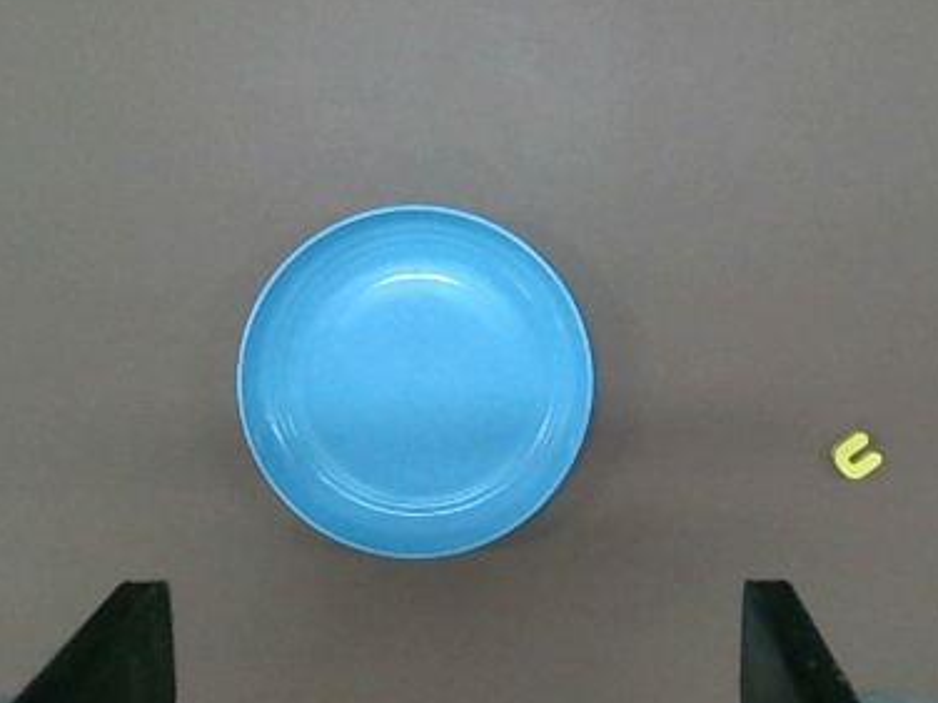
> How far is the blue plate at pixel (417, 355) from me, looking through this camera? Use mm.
554 millimetres
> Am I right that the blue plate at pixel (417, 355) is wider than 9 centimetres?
yes
